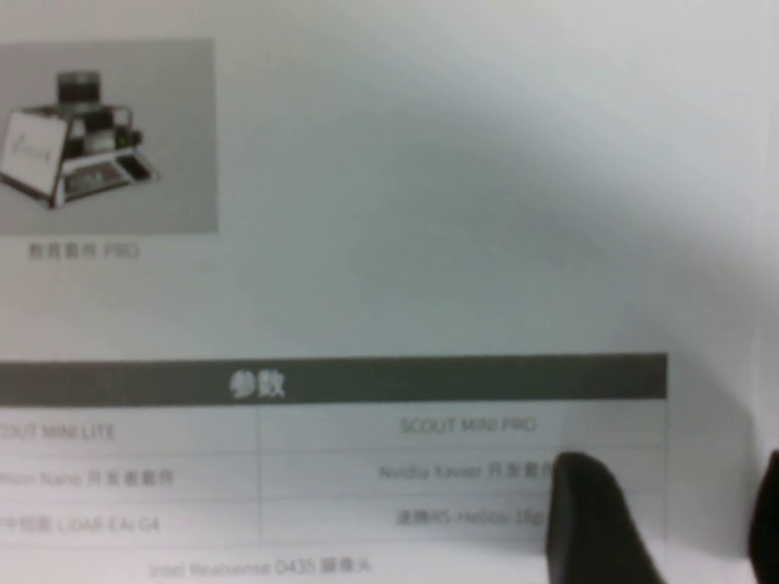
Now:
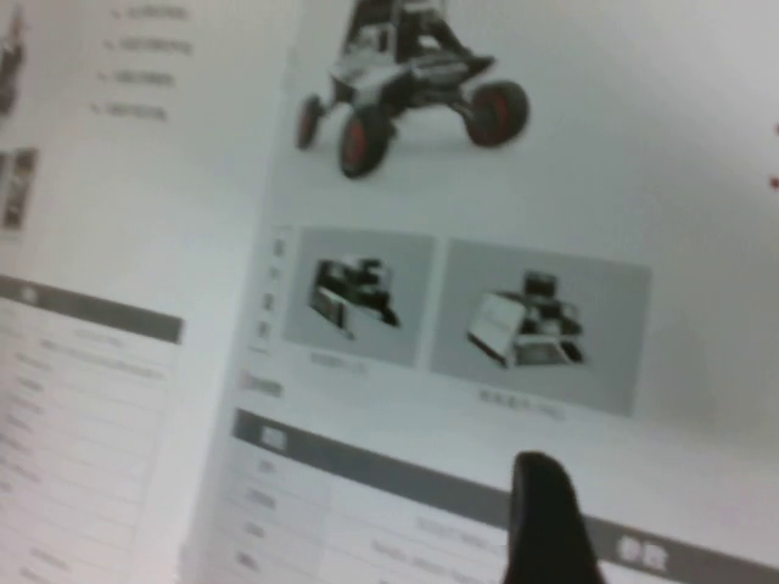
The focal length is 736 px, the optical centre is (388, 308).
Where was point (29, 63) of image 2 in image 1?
out of view
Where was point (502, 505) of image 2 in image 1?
[76, 384]
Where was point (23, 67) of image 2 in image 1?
out of view
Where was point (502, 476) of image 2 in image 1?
[66, 348]
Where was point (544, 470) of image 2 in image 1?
on the gripper
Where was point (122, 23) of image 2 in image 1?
out of view
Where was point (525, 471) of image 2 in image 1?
on the gripper
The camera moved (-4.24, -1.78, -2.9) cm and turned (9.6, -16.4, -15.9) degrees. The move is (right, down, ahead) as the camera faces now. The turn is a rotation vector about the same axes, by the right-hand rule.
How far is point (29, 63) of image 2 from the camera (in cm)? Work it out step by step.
Match in image 1: out of view, so can't triangulate
Depth by eye ≈ 25.5 cm
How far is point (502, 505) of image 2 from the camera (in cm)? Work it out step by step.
Match in image 1: (76, 384)
Lens distortion: small
Without the rotation = (76, 384) rotated by (-9.6, 16.4, 15.9) degrees = (272, 444)
Parallax in x = 272 − 502 = -230 px
Pixels from centre = 272 − 388 = -116 px
Depth = (focal length × move right − pixels from centre × move ahead) ÷ parallax = (736 × (-4.24) − (-116) × (-2.9)) ÷ (-230) = (-3120.64 − 336.4) ÷ (-230) = -3457.04 ÷ (-230) = 15.0 cm
